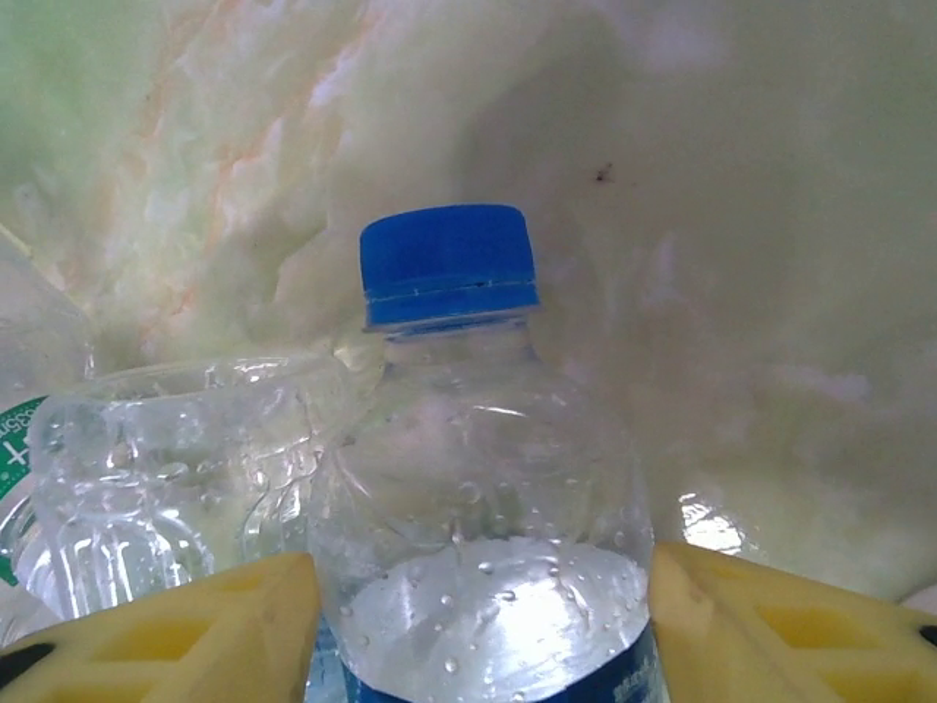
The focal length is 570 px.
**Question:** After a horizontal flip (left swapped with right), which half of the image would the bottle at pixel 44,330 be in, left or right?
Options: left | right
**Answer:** right

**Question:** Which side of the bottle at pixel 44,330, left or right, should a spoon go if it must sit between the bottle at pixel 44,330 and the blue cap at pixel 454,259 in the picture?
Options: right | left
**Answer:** right

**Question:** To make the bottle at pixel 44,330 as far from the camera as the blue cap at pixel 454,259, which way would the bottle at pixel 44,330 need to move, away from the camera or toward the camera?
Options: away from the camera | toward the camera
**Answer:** toward the camera

